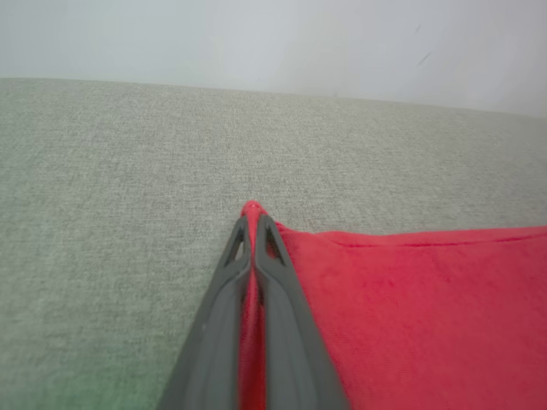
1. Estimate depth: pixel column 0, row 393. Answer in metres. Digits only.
0.065
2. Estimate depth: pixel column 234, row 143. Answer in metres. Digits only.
0.159
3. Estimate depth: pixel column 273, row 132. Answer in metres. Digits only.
0.176
